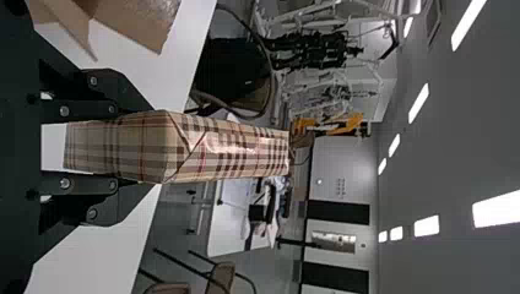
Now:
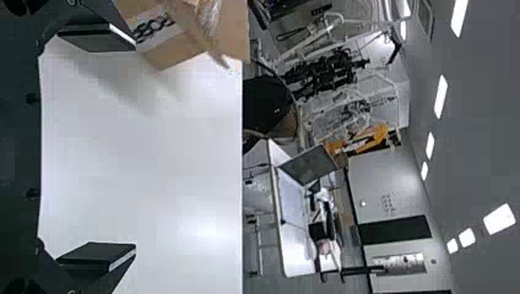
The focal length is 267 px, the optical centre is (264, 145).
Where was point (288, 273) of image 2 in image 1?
[211, 253]
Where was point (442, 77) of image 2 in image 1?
[426, 85]
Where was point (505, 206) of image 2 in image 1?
[436, 217]
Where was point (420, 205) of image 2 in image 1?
[368, 195]
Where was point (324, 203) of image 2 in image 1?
[271, 188]
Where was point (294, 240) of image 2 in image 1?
[228, 219]
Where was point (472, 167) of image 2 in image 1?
[422, 176]
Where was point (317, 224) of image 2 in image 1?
[257, 206]
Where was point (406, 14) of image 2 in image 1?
[416, 10]
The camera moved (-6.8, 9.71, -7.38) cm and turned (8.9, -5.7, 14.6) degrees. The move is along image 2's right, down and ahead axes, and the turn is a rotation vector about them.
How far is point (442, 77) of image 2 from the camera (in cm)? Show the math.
Same point in image 1: (426, 85)
Lens distortion: small
Corrected for the turn = (426, 85) rotated by (-8.9, 5.7, -14.6) degrees = (442, 82)
Parallax in y = 82 - 77 = 5 px, too small to triangulate
Estimated depth: about 480.5 cm
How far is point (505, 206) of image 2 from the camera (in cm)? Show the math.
Same point in image 1: (436, 217)
Lens distortion: small
Corrected for the turn = (436, 217) rotated by (-8.9, 5.7, -14.6) degrees = (505, 215)
Parallax in y = 215 - 206 = 9 px, too small to triangulate
Estimated depth: about 377.0 cm
